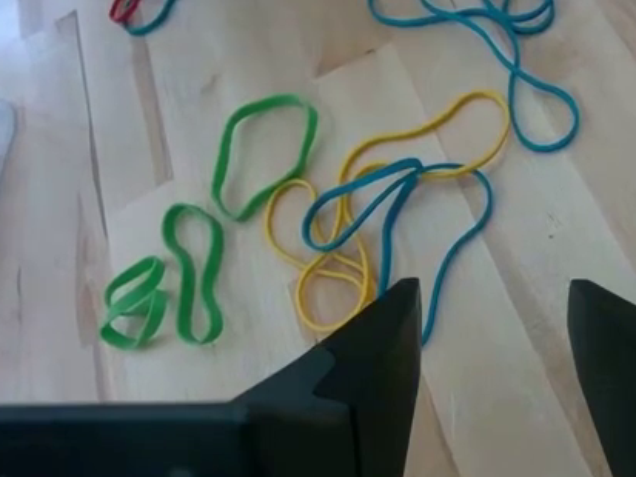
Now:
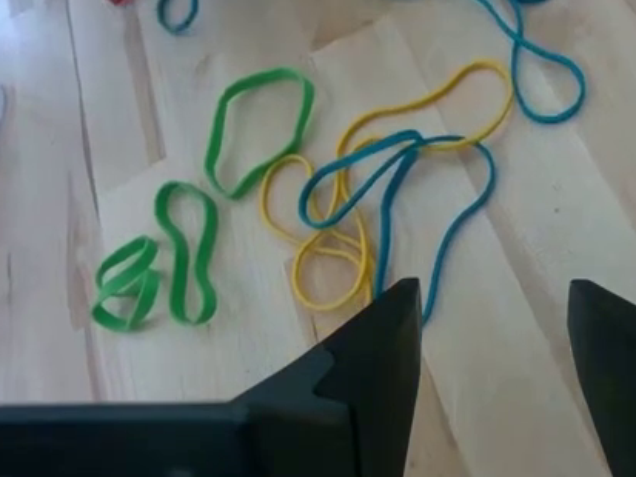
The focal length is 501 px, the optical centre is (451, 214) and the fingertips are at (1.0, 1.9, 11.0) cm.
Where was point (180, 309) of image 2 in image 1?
[186, 328]
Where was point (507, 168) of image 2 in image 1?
[504, 195]
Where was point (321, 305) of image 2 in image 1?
[323, 326]
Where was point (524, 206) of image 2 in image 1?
[520, 233]
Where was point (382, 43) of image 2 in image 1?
[383, 72]
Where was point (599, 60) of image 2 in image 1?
[592, 92]
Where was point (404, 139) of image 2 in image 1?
[405, 166]
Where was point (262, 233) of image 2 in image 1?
[267, 255]
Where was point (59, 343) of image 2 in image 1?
[68, 359]
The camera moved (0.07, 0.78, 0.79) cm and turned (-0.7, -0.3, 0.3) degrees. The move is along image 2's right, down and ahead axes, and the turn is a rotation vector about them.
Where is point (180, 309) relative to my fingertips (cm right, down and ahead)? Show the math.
In image 1: (186, 328)
Lens distortion: small
Without the rotation = (186, 328) rotated by (0.7, 0.3, -0.3) degrees = (191, 323)
Disparity in y = 323 - 309 = 14 px
Pixels from centre = 323 - 214 = 109 px
Depth = (focal length · move down - pixels from centre · move ahead) / disparity = (501 · 0.78 - 109 · 0.79) / 14 = (390.78 - 86.11) / 14 = 304.67 / 14 = 21.8 cm
Right of the camera = (x - centre x) · depth / focal length = (180 - 451) · 21.8 / 501 = -11.8 cm
Down from the camera = (y - centre y) · depth / focal length = (309 - 214) · 21.8 / 501 = 4.1 cm
Offset = (right, down, depth) - fingertips = (-11.8, 4.1, 21.8) - (1.0, 1.9, 11.0) = (-12.8, 2.2, 10.8) cm
Between the fingers? no
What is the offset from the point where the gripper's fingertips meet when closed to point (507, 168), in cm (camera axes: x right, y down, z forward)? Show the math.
In image 1: (504, 195)
Lens distortion: small
Without the rotation = (504, 195) rotated by (0.7, 0.3, -0.3) degrees = (507, 189)
Disparity in y = 189 - 168 = 21 px
Pixels from centre = 189 - 214 = -25 px
Depth = (focal length · move down - pixels from centre · move ahead) / disparity = (501 · 0.78 - (-25) · 0.79) / 21 = (390.78 - (-19.75)) / 21 = 410.53 / 21 = 19.5 cm
Right of the camera = (x - centre x) · depth / focal length = (507 - 451) · 19.5 / 501 = 2.2 cm
Down from the camera = (y - centre y) · depth / focal length = (168 - 214) · 19.5 / 501 = -1.8 cm
Offset = (right, down, depth) - fingertips = (2.2, -1.8, 19.5) - (1.0, 1.9, 11.0) = (1.2, -3.7, 8.5) cm
Between the fingers? no
